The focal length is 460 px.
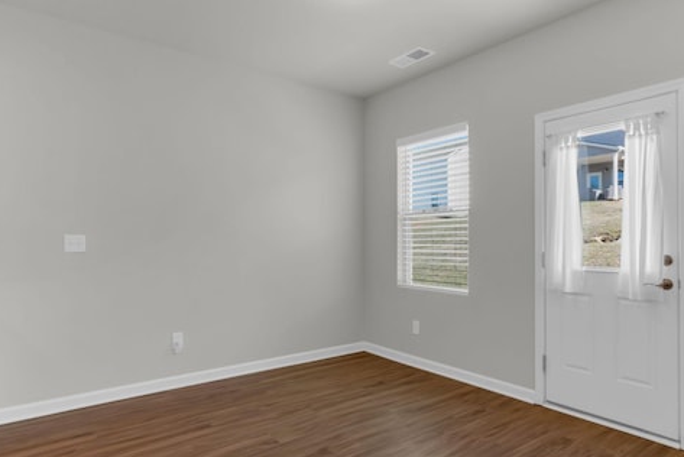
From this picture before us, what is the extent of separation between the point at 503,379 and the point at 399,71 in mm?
2929

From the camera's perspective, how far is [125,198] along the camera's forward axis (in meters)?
3.81

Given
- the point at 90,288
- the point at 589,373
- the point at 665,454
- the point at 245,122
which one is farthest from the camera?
the point at 245,122

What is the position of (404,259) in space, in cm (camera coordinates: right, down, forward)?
(66, 33, 479)

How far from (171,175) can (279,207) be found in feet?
3.45

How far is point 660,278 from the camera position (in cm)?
270

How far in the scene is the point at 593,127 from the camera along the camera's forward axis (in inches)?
121

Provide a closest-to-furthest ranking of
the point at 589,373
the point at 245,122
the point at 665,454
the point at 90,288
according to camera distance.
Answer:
1. the point at 665,454
2. the point at 589,373
3. the point at 90,288
4. the point at 245,122

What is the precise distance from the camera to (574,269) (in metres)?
3.16

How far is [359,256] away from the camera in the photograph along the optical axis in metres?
5.20

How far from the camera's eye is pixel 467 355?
396cm

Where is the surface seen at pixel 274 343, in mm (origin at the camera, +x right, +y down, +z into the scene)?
(-654, 1130, 4544)

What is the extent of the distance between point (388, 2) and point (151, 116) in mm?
2139

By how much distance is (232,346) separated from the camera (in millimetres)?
4304

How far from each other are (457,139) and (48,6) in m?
3.29

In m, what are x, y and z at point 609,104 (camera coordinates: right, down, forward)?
(1.80, -0.83, 2.98)

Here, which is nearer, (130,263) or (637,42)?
(637,42)

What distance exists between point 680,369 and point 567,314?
2.50 feet

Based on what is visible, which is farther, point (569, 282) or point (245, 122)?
point (245, 122)

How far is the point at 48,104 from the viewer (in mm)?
3525

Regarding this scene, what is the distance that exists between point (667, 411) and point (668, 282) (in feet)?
2.58

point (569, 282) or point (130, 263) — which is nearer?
point (569, 282)

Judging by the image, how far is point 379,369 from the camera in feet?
14.5
